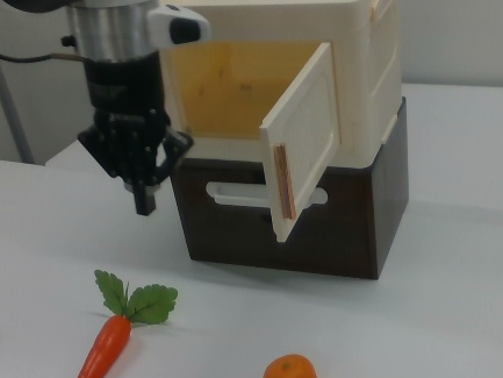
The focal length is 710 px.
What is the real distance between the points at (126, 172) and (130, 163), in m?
0.01
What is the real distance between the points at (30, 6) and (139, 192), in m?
0.24
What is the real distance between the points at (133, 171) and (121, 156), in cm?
2.3
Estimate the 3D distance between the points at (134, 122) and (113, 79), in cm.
5.8
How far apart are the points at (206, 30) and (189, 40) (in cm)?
1.9
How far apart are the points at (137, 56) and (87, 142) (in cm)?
12.6
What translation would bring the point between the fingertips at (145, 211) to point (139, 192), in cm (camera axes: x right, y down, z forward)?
-0.2, -2.0, -2.5
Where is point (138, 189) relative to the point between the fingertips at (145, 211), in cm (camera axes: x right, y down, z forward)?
-0.3, -2.3, -2.6
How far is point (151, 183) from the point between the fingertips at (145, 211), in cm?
4.5
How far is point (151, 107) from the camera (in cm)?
70.6
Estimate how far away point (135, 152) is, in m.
0.73
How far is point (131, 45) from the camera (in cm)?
66.1
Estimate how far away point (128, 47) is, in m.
0.66
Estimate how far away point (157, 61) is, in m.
0.70
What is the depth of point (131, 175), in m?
0.76
